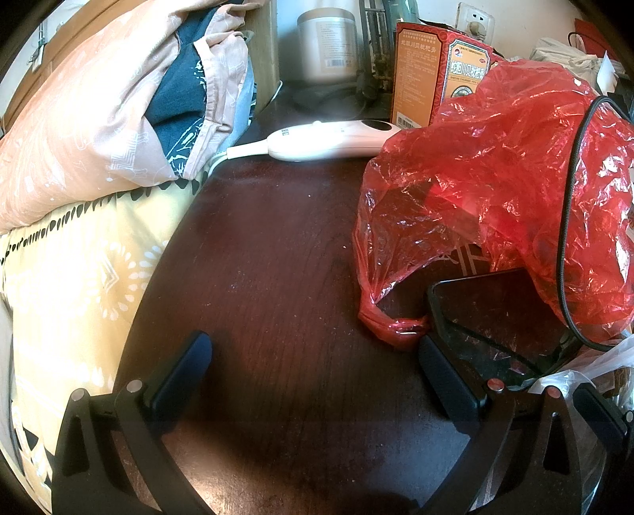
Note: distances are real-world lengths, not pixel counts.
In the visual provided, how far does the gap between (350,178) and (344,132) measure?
4.8 centimetres

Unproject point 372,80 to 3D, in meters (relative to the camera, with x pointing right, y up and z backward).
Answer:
(0.076, 0.251, -0.258)

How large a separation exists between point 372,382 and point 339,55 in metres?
0.42

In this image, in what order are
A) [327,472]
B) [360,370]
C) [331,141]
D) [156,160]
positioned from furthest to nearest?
1. [331,141]
2. [156,160]
3. [360,370]
4. [327,472]

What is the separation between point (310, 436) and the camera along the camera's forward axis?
93 millimetres

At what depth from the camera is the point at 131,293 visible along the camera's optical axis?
0.512 ft

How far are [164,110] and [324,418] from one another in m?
0.23

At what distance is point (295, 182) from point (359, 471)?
0.20m

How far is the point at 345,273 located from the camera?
5.57 inches

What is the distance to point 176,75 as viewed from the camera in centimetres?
12.8

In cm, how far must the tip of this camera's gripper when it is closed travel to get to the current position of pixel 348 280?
3.3

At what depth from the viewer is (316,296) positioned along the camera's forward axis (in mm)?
136

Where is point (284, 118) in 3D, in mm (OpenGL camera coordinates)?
(-41, 187, -271)

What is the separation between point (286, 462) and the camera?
8.4 cm

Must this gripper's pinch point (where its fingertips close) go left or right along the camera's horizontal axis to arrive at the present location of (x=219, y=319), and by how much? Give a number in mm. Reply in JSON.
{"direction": "left", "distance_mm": 54}

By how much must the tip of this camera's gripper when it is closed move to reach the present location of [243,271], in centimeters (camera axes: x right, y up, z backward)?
(-4.4, 3.0, -1.5)

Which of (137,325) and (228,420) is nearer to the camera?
(228,420)

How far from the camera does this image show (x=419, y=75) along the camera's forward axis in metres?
0.17

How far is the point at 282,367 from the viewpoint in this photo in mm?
115

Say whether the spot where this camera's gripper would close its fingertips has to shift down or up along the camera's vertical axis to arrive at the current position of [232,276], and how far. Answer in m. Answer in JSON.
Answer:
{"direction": "up", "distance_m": 0.027}

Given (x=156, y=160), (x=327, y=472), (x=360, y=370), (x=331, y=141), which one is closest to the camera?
(x=327, y=472)

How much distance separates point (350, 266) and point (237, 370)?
3.43 inches

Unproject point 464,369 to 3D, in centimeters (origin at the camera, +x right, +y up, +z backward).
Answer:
(5.4, -3.9, -7.2)

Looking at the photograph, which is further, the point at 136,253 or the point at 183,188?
the point at 183,188

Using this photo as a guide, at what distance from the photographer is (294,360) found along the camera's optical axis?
0.12 metres
